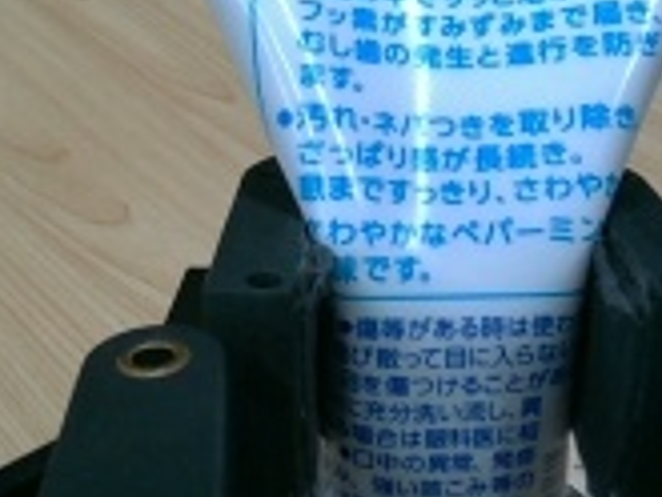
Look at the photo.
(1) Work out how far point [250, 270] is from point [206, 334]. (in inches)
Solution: roughly 0.3 in
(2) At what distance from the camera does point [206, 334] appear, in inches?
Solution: Estimated at 3.1 in.
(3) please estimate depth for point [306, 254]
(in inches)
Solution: 3.3 in, roughly.
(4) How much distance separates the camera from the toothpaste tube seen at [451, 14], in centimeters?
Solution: The camera is 8.0 cm from the toothpaste tube seen at [451, 14].
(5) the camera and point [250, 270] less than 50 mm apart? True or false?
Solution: false
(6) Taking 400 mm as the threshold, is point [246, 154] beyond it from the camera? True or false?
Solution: false
